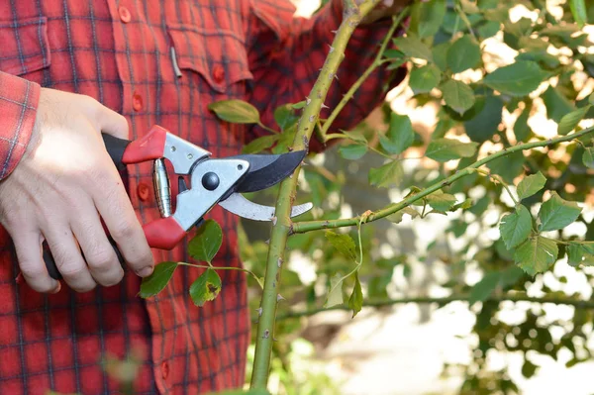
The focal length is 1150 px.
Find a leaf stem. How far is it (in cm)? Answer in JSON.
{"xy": [366, 73], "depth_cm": 94.9}
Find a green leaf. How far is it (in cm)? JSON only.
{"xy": [516, 78], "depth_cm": 91.2}
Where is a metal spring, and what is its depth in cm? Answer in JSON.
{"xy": [161, 187], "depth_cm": 82.5}
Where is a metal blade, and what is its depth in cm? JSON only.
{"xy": [256, 209], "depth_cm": 81.4}
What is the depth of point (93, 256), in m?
0.79
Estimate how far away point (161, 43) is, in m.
0.99
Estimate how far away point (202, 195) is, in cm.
81.9
